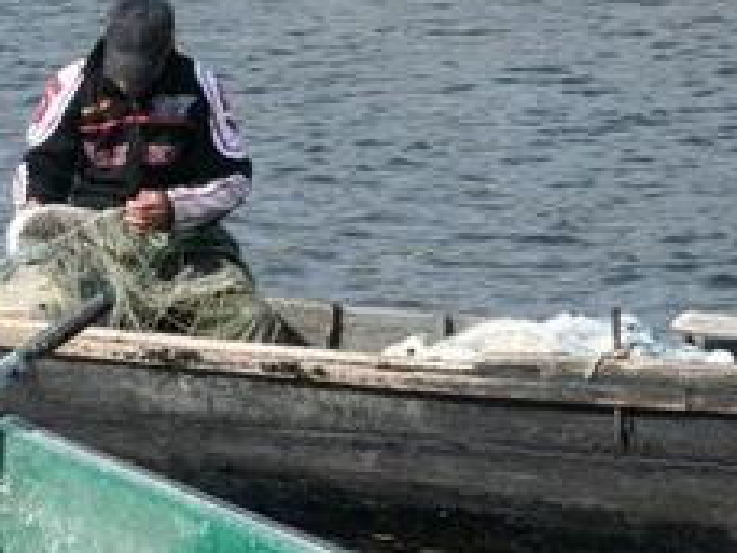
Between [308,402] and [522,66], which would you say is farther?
[522,66]

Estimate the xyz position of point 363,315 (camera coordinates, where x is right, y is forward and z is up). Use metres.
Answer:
(-0.02, 9.41, -0.13)

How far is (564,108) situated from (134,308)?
20.4 feet

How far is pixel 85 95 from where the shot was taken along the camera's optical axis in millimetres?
9130

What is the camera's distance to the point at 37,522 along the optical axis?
749 centimetres

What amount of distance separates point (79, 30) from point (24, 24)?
414mm

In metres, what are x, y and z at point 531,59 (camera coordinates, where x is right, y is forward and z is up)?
(0.90, 15.95, 1.20)

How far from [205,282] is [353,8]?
8.51m

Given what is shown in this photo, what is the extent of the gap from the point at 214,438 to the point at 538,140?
580cm

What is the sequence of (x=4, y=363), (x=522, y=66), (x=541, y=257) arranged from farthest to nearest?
(x=522, y=66), (x=541, y=257), (x=4, y=363)

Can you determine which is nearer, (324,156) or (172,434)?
(172,434)

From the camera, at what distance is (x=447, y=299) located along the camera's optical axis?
11757mm

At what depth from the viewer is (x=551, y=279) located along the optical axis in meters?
12.0

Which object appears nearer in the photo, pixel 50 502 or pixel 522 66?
pixel 50 502

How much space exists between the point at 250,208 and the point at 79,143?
4168 millimetres

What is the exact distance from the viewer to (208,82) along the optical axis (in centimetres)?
916

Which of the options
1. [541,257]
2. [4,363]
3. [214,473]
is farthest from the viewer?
[541,257]

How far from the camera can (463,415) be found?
27.2 ft

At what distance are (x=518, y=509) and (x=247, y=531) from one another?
63.6 inches

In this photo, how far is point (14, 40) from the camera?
17.0 meters

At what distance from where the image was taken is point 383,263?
12348 millimetres

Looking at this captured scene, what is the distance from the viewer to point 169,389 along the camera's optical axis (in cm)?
875

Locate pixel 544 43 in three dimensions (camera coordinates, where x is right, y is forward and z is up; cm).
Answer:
(100, 1632, 132)
